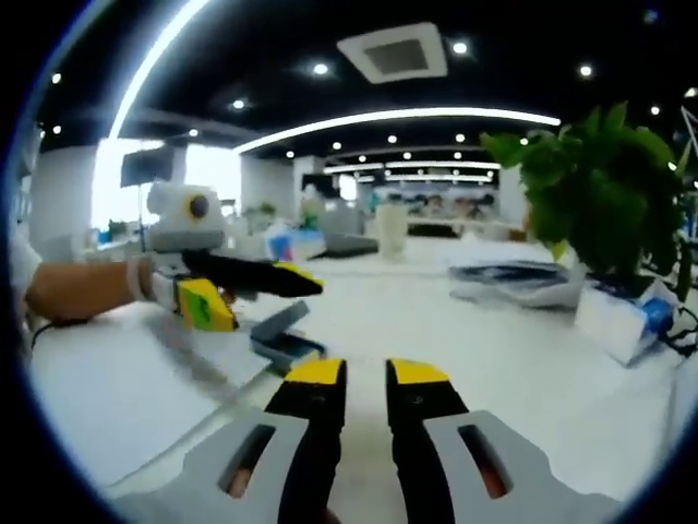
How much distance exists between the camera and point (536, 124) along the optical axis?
10.281 ft

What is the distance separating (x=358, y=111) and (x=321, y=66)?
149.4cm

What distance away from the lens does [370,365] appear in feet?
0.546

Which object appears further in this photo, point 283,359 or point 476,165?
point 476,165

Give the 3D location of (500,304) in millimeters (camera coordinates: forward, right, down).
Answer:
(262, 181, 66)

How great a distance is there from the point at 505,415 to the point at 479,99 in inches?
164.91

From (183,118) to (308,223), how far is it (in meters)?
3.818

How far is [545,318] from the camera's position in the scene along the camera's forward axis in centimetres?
20.5

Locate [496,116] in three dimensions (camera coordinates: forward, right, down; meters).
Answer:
(3.048, 2.370, -2.421)

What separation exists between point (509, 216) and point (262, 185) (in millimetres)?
5729

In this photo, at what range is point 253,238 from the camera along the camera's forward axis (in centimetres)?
53.8

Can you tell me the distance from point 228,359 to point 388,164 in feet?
18.241

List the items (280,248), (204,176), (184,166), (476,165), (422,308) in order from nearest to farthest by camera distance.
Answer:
(422,308)
(280,248)
(184,166)
(204,176)
(476,165)

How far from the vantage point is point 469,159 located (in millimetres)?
4820

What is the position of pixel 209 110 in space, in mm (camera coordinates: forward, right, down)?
(2866, -2696, -2536)

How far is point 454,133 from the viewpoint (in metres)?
4.529

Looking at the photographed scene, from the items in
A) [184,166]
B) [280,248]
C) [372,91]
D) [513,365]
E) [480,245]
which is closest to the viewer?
[513,365]

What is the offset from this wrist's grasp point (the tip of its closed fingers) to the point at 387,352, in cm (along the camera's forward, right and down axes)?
(5.6, 1.1, 2.8)

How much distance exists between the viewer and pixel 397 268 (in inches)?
18.53

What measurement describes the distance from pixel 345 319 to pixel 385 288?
114 millimetres

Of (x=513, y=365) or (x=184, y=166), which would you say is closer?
(x=513, y=365)

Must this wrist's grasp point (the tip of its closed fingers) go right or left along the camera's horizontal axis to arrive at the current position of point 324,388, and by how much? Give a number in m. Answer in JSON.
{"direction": "left", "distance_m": 0.025}

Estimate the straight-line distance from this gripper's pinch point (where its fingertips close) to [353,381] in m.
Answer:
0.044

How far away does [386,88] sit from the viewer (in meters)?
2.922

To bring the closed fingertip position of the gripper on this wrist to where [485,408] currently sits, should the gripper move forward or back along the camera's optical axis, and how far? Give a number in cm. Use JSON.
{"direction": "back", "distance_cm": 2.2}

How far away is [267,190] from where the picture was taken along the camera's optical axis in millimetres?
5382

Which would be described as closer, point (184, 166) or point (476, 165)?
point (184, 166)
